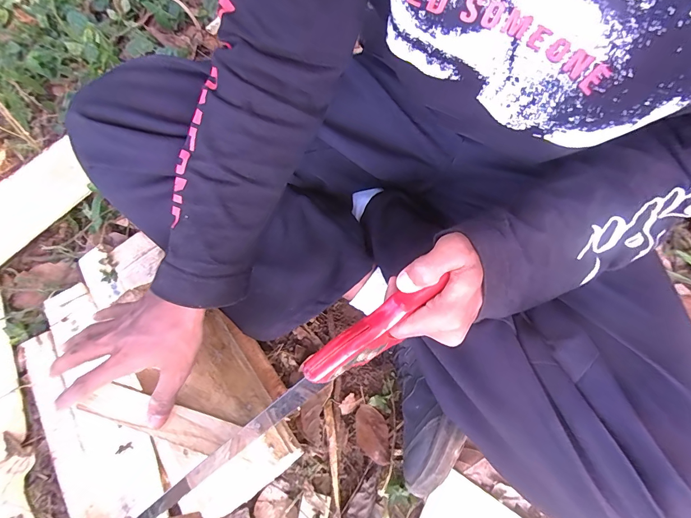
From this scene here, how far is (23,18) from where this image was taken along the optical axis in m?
0.744

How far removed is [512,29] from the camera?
0.822ft

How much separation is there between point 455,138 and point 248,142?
0.233 m

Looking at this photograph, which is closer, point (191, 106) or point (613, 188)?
point (613, 188)

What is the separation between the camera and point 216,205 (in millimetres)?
313

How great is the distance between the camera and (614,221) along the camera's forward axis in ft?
0.959

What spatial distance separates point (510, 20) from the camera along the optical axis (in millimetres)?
246

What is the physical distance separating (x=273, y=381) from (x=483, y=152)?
0.362 meters

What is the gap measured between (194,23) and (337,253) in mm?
687

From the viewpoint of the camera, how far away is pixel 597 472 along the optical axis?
0.847 ft

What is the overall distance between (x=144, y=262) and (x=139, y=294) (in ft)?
0.254

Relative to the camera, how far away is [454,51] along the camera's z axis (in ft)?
0.898

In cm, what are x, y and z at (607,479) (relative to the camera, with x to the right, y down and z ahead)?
(18.5, 15.6, 25.4)

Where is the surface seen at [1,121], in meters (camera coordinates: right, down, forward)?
(-0.644, -0.258, 0.672)

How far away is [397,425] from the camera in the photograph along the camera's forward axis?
447 millimetres

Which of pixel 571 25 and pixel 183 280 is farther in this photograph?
pixel 183 280

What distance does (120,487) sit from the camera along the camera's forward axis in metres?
0.392

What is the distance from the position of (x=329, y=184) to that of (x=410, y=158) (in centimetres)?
10.7

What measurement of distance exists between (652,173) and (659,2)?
5.45 inches

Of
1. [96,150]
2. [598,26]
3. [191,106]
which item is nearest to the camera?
[598,26]

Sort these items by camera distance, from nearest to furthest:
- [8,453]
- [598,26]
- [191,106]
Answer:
1. [598,26]
2. [191,106]
3. [8,453]

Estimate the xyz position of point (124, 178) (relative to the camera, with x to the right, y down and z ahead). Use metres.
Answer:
(-0.219, -0.080, 0.357)

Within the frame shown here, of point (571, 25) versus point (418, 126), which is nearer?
point (571, 25)
